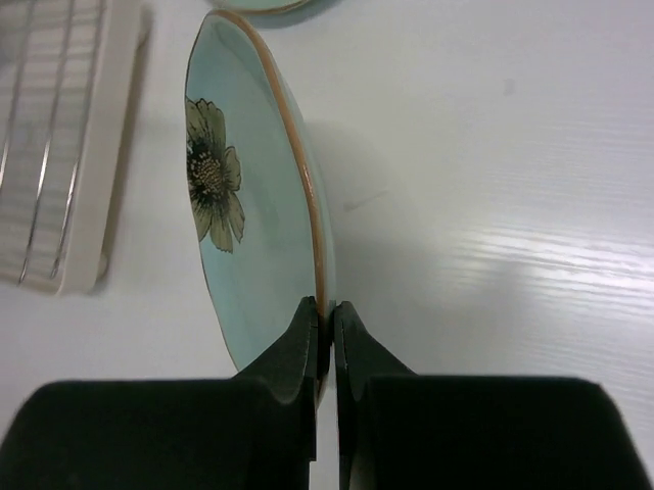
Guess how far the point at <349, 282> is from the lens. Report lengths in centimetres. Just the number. 28.6
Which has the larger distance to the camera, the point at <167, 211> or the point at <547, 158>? point at <167, 211>
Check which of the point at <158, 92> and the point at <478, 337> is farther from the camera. point at <158, 92>
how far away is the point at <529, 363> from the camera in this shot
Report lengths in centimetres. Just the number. 23.9
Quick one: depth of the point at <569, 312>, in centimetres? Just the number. 23.3
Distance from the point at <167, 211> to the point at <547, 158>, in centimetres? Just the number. 30.2
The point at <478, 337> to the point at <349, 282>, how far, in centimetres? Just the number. 9.3
